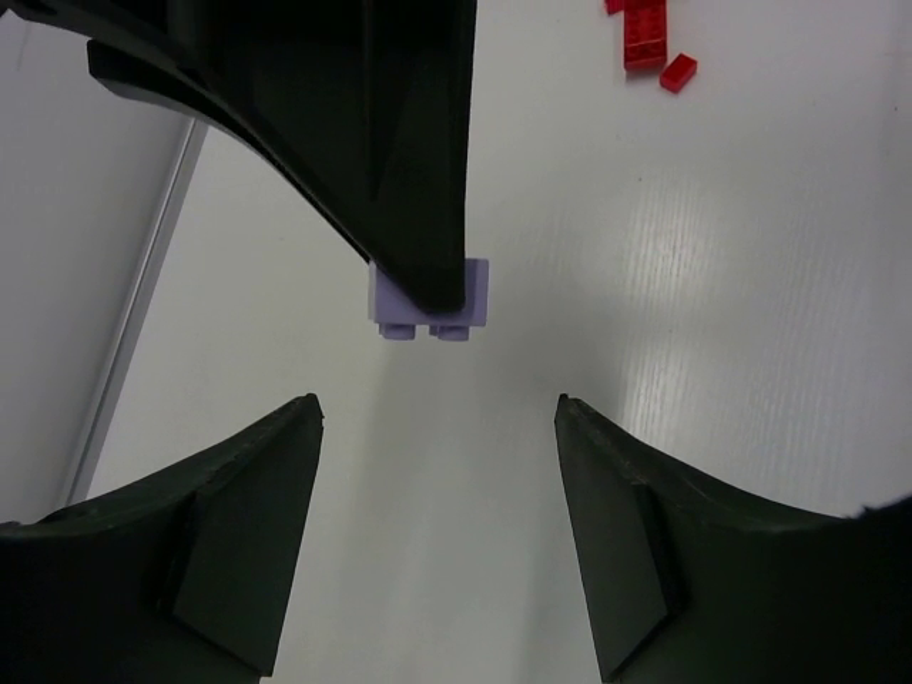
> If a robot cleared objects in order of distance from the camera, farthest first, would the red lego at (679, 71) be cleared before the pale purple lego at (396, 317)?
yes
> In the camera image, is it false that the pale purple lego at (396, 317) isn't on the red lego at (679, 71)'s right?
no
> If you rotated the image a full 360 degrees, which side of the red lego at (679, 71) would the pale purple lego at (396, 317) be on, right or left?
left
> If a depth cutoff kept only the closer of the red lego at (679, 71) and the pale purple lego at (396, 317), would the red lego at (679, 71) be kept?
no
